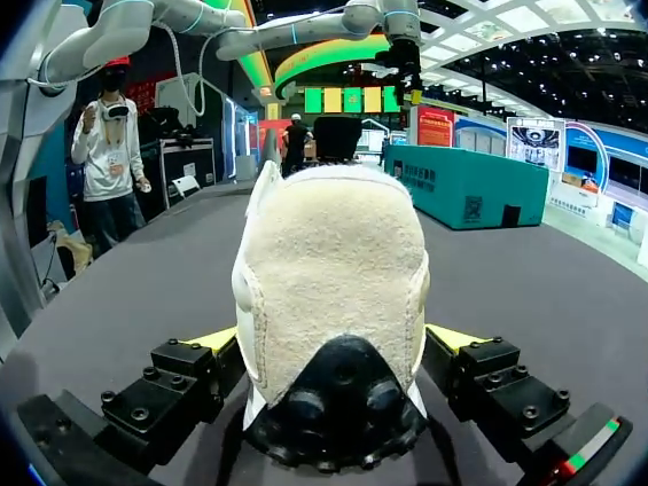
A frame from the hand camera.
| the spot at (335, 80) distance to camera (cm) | 640 |
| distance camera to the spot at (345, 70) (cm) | 625 |
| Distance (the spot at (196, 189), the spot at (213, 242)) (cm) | 204 |
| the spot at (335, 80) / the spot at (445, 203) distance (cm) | 783 |
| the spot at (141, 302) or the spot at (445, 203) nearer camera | spot at (141, 302) |
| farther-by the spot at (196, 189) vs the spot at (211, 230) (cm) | 164 |
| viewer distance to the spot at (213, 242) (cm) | 34 |
